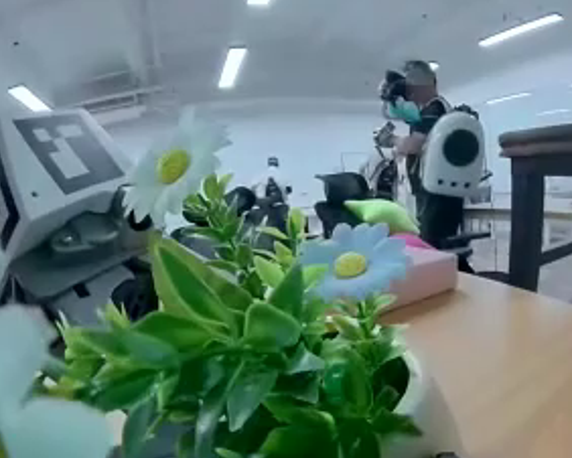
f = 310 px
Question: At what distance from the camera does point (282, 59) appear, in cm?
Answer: Approx. 569.7 centimetres

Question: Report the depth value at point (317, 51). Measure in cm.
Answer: Approx. 544.1 centimetres

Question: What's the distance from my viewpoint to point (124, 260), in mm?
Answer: Approx. 175 millimetres

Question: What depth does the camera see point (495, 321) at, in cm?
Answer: Approx. 32.3 centimetres

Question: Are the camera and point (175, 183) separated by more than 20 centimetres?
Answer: No

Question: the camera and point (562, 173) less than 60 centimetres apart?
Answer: Yes

